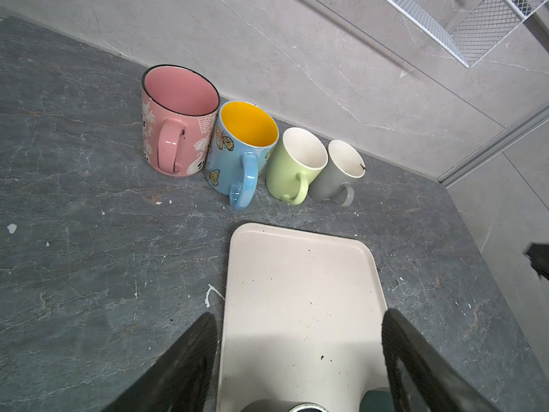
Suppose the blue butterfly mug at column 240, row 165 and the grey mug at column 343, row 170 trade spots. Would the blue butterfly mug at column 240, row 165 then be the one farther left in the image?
No.
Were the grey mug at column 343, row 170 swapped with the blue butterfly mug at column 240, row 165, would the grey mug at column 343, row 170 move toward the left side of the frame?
Yes.
